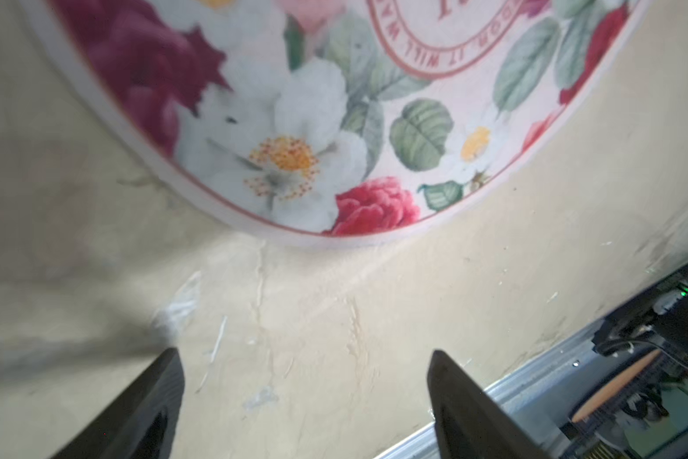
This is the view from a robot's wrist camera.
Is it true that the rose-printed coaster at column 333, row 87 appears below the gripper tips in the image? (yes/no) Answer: no
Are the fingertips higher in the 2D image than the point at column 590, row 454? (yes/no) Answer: yes
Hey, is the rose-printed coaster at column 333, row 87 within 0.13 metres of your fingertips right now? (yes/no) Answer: yes
